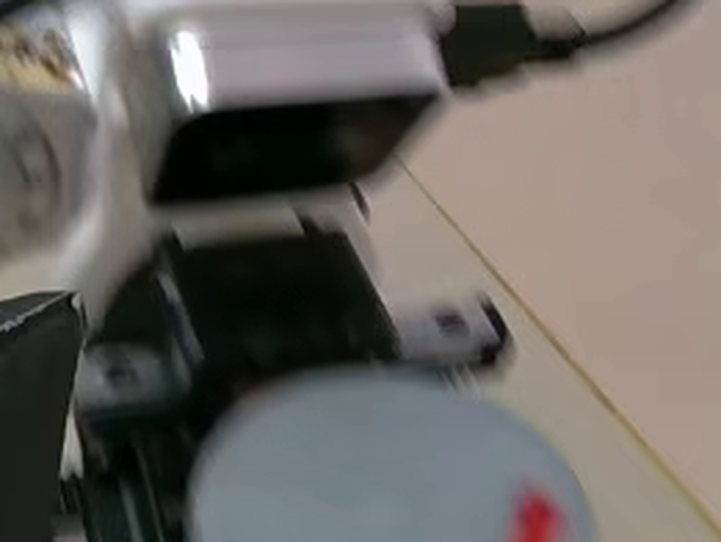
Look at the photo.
How far does the camera sit from point (443, 482)? Round it. Around 13 centimeters.
How far does the camera sit from point (302, 98)? Round it. Around 14 centimeters.
How far does the camera sit from point (211, 454)? Round it. Around 13 centimeters.
How far does the camera sit from point (23, 344)? Round it. Around 8 centimeters.
How far does the camera sit from point (299, 134)? Round it. Around 16 centimeters.
